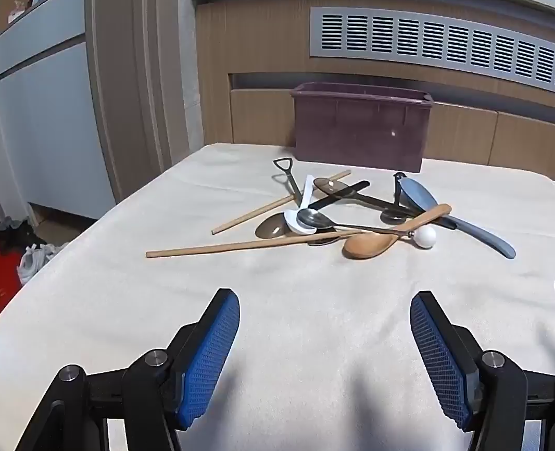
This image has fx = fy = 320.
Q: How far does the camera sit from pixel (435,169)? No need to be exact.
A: Somewhere near 422mm.
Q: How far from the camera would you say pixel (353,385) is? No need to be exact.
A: Looks like 173mm.
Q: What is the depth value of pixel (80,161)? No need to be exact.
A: The depth is 949mm.
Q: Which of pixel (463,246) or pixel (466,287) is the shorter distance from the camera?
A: Pixel (466,287) is closest.
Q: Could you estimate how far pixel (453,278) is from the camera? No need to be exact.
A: Looks like 239mm.
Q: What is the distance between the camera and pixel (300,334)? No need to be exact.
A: Around 210mm.
